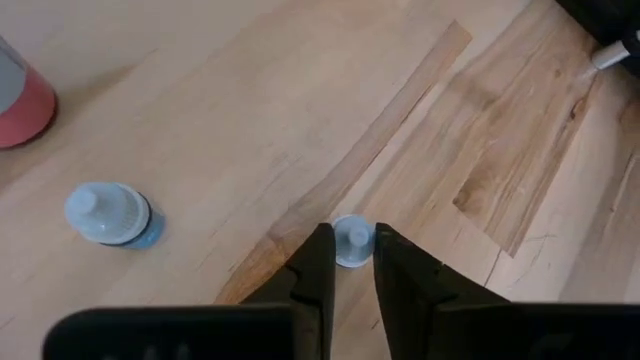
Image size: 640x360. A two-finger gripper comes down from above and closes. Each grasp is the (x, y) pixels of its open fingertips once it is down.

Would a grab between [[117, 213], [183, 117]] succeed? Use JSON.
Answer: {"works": false, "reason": "finger_hits_object"}

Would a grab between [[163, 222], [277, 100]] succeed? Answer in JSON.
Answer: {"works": false, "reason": "finger_hits_object"}

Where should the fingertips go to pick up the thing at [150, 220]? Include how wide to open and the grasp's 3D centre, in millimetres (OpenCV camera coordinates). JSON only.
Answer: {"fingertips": [[97, 280], [162, 168]], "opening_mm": 40, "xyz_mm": [-64, 13, 107]}

